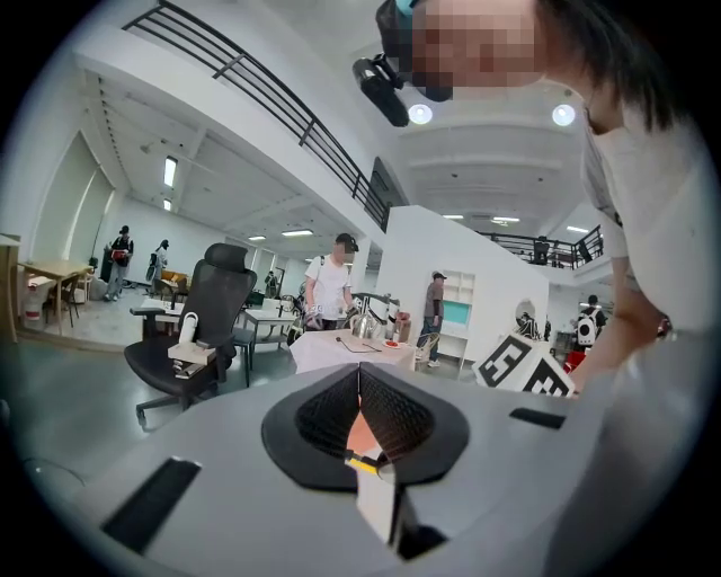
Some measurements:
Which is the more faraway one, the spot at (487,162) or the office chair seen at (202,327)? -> spot at (487,162)
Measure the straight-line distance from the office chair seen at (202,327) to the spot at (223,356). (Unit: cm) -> 36
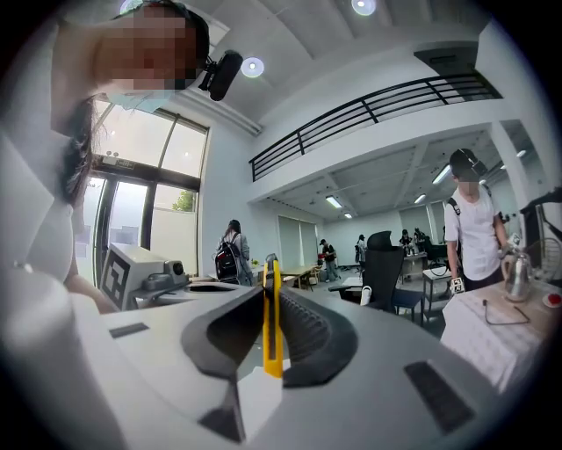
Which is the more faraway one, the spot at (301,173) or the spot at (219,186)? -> spot at (219,186)
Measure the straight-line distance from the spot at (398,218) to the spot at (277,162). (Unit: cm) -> 538
